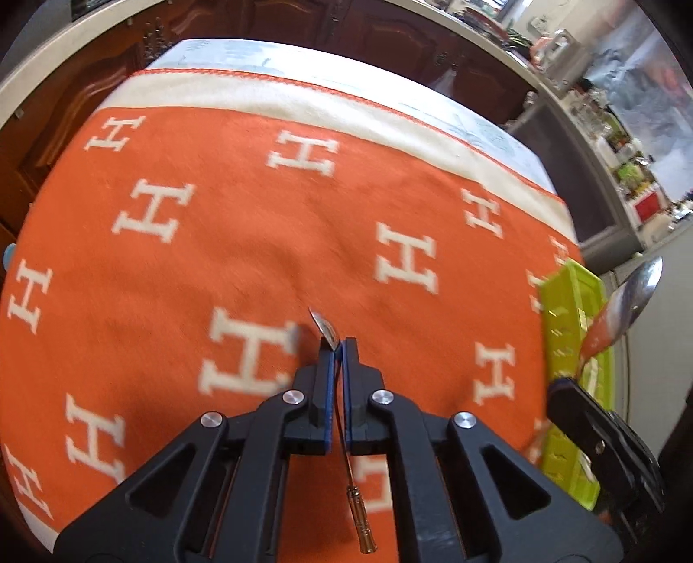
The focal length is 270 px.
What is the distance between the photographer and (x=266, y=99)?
190 millimetres

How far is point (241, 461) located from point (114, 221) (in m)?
0.15

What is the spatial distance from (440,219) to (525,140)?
0.91 meters

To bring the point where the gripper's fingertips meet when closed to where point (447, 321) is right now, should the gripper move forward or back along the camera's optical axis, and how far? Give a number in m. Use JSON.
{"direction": "forward", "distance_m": 0.035}

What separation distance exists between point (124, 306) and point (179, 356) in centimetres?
4.2

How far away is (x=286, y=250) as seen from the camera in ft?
0.49

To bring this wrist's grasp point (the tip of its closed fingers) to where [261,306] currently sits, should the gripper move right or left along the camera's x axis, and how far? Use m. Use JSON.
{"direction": "left", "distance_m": 0.040}

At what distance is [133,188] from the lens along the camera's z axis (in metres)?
0.13

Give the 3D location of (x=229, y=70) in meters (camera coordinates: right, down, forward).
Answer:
(-0.112, -0.205, 0.196)

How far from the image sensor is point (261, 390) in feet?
0.38

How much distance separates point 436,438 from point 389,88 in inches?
13.82

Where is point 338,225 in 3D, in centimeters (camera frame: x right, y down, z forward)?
(-0.1, -2.9, 16.4)

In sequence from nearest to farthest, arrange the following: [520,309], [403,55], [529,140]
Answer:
[520,309], [403,55], [529,140]

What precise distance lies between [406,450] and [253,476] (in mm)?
39

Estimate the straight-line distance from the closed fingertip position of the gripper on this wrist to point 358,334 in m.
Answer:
0.02

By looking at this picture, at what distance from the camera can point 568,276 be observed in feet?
0.60

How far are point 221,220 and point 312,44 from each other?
2.666 ft

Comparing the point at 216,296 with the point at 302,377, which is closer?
the point at 302,377

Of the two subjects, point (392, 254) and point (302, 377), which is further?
point (392, 254)

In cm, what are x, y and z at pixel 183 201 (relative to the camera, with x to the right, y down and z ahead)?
(-9.5, -4.3, 13.8)

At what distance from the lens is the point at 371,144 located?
0.21m

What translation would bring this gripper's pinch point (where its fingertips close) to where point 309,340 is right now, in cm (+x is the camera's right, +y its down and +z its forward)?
(-1.6, 0.0, 0.3)

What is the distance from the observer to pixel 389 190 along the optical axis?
191 mm

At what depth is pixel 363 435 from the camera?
6.8 centimetres

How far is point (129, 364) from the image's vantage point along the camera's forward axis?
0.321 feet

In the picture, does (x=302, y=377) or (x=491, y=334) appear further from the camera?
(x=491, y=334)

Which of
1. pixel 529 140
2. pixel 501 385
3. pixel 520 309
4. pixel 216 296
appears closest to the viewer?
pixel 216 296
